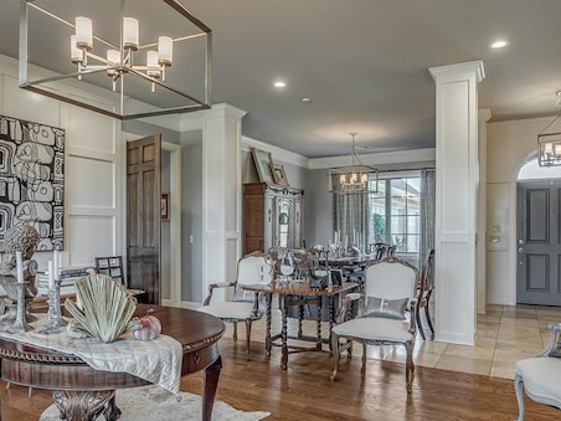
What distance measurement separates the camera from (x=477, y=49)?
4219mm

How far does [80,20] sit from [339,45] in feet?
8.33

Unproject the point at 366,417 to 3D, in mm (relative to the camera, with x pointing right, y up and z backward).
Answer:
(572, -1374, -2755)

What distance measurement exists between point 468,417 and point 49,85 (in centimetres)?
513

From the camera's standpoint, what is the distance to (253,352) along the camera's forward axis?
428 centimetres

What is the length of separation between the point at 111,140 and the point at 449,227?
4.26 m

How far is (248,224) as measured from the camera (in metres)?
7.73

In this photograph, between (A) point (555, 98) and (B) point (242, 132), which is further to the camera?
(B) point (242, 132)

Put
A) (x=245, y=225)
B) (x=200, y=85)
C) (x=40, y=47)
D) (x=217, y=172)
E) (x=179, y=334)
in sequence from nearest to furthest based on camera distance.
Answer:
1. (x=179, y=334)
2. (x=40, y=47)
3. (x=200, y=85)
4. (x=217, y=172)
5. (x=245, y=225)

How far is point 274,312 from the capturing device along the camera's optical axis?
20.2 ft

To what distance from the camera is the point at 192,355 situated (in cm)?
186

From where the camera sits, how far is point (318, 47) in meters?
4.24

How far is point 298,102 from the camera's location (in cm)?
603

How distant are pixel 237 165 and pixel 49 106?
255 cm

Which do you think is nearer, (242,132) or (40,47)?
(40,47)

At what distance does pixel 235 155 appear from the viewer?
21.1 feet

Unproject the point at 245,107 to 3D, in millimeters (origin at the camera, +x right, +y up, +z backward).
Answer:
(-507, 1476, -6274)

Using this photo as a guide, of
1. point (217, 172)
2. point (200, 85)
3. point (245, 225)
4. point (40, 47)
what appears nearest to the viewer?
point (40, 47)

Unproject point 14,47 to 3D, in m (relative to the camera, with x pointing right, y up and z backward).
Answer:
(-2.60, 1.58, -4.31)

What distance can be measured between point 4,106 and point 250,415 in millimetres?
3920

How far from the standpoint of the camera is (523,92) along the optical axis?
5520mm

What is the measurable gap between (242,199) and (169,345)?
6.19 meters
